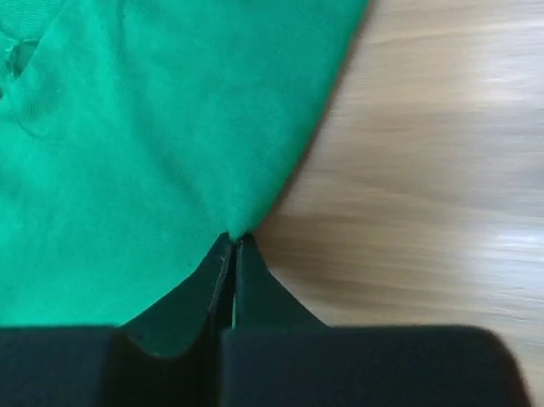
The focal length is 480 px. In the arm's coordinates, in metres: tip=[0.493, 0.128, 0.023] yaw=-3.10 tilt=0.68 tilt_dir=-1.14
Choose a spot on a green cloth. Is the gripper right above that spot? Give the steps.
Green cloth: at (100, 63)
Spot straight below the gripper: (240, 239)
Gap right in the picture ≈ -0.045 m
Gap up in the picture ≈ 0.055 m
Picture right, in the arm's axes = (cos(yaw), sin(yaw)) = (cos(-3.10), sin(-3.10)) = (-0.999, -0.042)
Picture up, in the arm's axes = (-sin(yaw), cos(yaw)) = (0.042, -0.999)
Move = gap right × picture right + gap up × picture up = -0.045 × (-0.999, -0.042) + 0.055 × (0.042, -0.999) = (0.047, -0.053) m
Goal = tip + move = (0.493, 0.128) + (0.047, -0.053) = (0.540, 0.075) m
Length of the move = √(0.047² + (-0.053)²) = 0.071 m
Lined up (within 0.02 m)? 0.071 ≥ 0.02, so no
